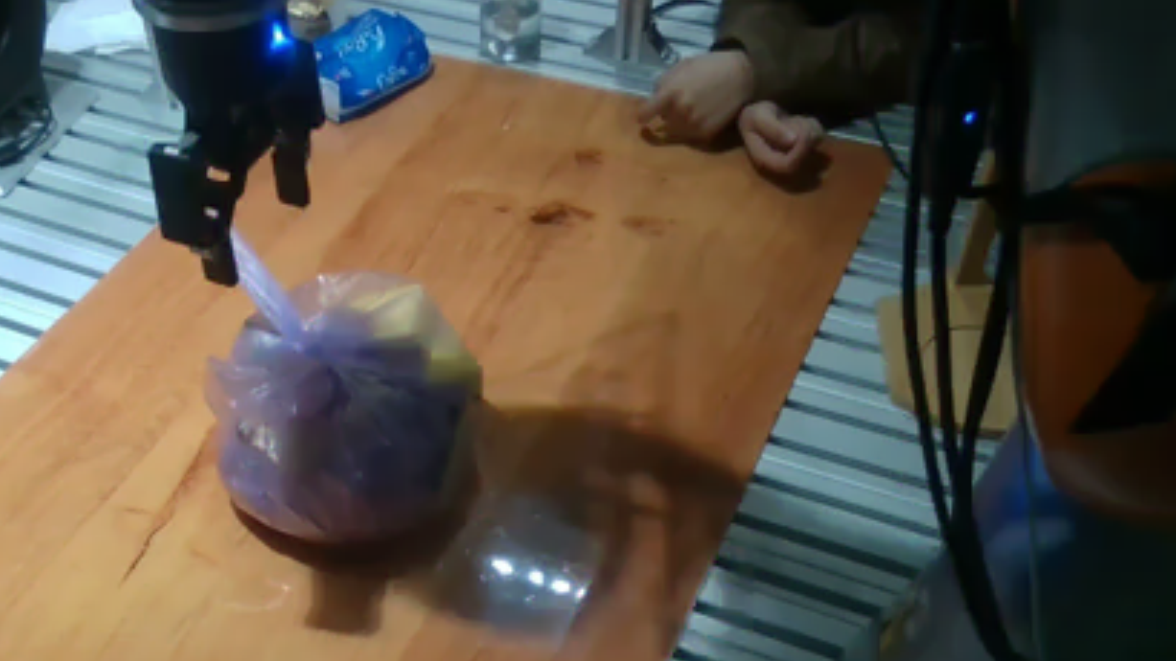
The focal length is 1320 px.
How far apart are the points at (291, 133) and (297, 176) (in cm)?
4.3
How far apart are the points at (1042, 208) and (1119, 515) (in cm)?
12.4
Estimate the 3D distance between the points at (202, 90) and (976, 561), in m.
0.482
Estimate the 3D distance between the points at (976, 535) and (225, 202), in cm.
45.5
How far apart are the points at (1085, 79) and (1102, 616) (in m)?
0.289
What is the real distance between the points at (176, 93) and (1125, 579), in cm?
53.4
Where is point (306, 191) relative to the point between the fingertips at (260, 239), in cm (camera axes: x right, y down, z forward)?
2.8, -3.3, 0.8
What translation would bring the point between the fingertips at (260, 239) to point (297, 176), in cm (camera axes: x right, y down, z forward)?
2.4, -4.0, 0.1
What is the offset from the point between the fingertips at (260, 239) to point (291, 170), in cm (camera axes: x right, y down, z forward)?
2.0, -4.4, -0.1
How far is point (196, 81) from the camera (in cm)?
71.8
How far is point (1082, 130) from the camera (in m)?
0.479
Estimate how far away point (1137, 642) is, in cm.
64.8
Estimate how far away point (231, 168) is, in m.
0.761
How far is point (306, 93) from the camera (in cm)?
81.3
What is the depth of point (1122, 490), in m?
0.510
